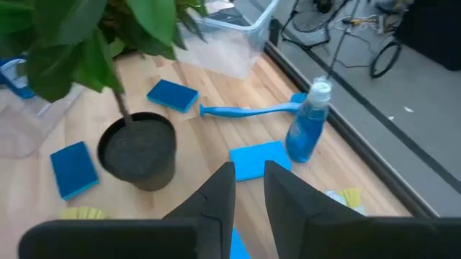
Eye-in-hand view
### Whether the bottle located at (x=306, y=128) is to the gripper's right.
yes

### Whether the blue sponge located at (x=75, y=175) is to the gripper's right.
no

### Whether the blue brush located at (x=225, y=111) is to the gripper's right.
no

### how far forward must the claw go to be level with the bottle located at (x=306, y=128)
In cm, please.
25.8 cm

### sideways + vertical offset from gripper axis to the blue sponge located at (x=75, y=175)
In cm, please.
28.7 cm left; 16.8 cm down

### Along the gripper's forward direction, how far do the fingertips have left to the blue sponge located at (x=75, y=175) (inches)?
10.5 in

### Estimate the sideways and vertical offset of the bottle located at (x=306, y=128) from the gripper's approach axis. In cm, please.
11.5 cm right; 7.3 cm down

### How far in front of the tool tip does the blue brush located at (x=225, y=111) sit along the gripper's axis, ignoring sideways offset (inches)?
15.1 in

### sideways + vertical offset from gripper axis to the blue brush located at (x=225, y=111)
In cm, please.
1.9 cm left; 8.1 cm down

